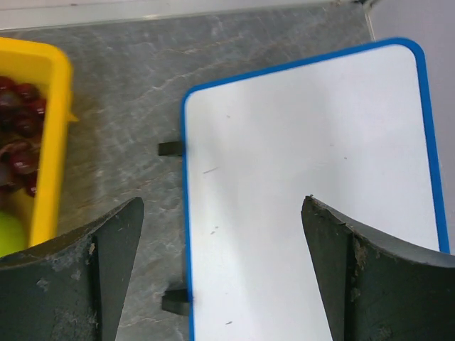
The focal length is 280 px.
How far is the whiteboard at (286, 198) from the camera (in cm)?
23.0
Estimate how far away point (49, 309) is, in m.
0.07
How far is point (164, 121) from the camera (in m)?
0.30
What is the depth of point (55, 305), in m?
0.07
